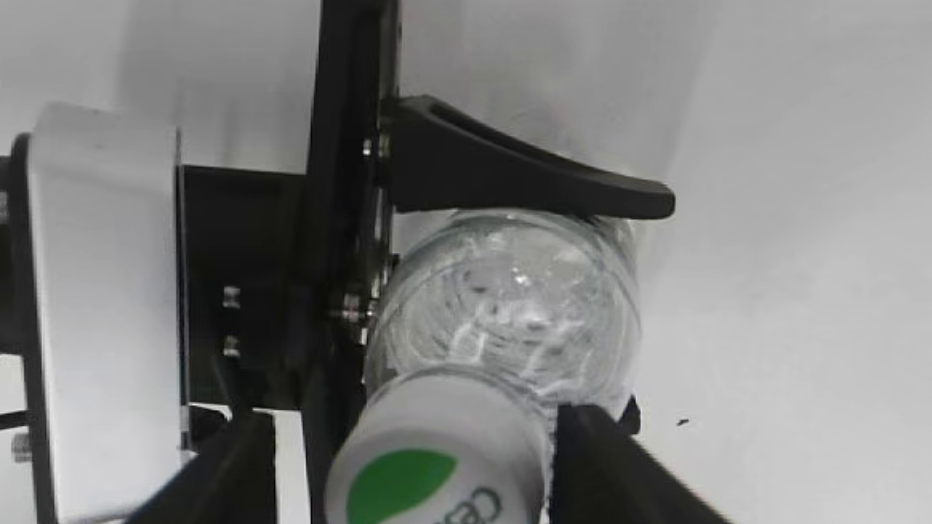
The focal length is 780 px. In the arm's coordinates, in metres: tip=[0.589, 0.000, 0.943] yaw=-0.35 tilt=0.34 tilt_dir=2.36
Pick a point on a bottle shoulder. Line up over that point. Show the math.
Bottle shoulder: pixel (508, 308)
Spot straight below the gripper: (415, 465)
Offset right in the picture ~ 0.005 m
Offset up in the picture ~ 0.010 m
Picture right, in the arm's axes = (cos(yaw), sin(yaw)) = (cos(-0.35), sin(-0.35)) = (0.939, -0.343)
Picture up, in the arm's axes = (-sin(yaw), cos(yaw)) = (0.343, 0.939)
Move = offset right * picture right + offset up * picture up = 0.005 * (0.939, -0.343) + 0.010 * (0.343, 0.939) = (0.008, 0.008) m
New position = tip + move = (0.589, 0.000) + (0.008, 0.008) = (0.597, 0.008) m
Length of the move = sqrt(0.008**2 + 0.008**2) = 0.011 m
Already lined up (within 0.02 m)? 0.011 < 0.02, so yes
